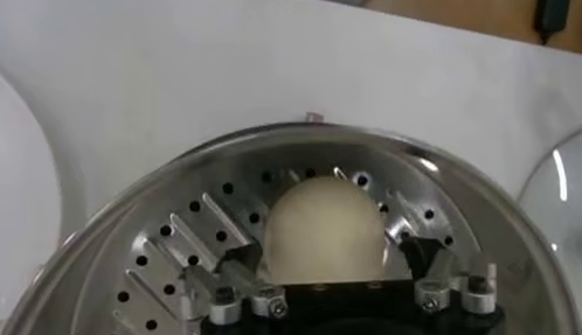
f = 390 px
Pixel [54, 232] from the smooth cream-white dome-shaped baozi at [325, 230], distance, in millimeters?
approx 262 millimeters
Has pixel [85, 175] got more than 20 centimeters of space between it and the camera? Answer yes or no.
Yes.
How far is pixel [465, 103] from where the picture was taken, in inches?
Somewhere near 15.9 inches.
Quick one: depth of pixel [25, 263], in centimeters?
Looks like 35.9 centimeters.
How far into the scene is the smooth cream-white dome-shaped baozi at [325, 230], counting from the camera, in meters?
The camera is 0.231 meters from the smooth cream-white dome-shaped baozi at [325, 230].
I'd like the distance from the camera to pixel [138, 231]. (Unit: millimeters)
Its depth is about 232 millimeters.
